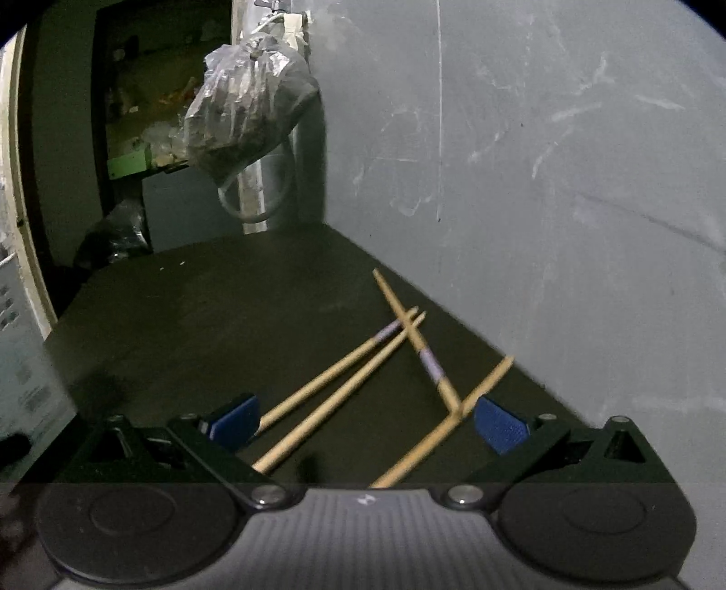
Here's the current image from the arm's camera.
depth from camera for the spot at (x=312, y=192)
69.6 cm from the camera.
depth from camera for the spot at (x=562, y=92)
15.9 cm from the camera.
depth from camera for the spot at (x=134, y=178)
152.3 cm from the camera.
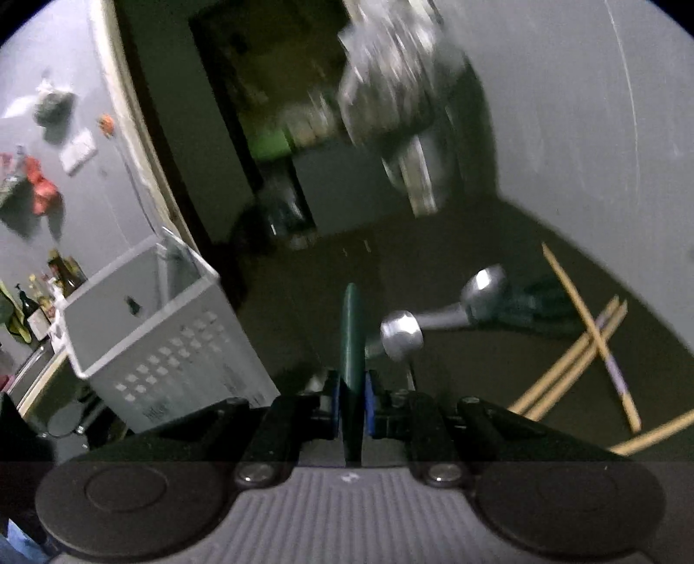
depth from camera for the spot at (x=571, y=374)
19.4 cm from the camera.
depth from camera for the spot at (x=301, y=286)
47.4 cm from the camera.
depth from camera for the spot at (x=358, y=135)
49.4 cm from the camera.
